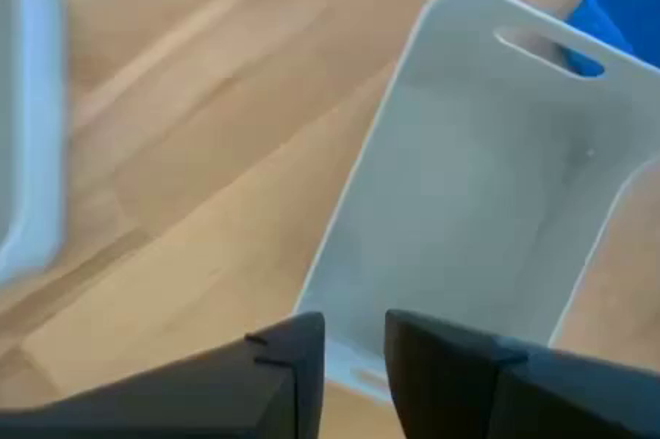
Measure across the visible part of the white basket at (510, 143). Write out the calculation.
Physical span: about 14.1 cm
Opposite edges: (359, 157), (583, 267)
Span in pixels = sqrt((583 - 359)^2 + (267 - 157)^2) = 250 px
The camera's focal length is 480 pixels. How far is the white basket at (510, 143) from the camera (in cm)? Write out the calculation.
Distance = focal length * physical span / span in pixels = 480 * 14.1 / 250 = 27.1 cm
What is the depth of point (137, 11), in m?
0.27
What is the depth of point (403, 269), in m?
0.29
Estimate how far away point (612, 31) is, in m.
0.26
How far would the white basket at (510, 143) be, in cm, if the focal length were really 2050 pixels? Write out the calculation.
Distance = focal length * physical span / span in pixels = 2050 * 14.1 / 250 = 115.6 cm
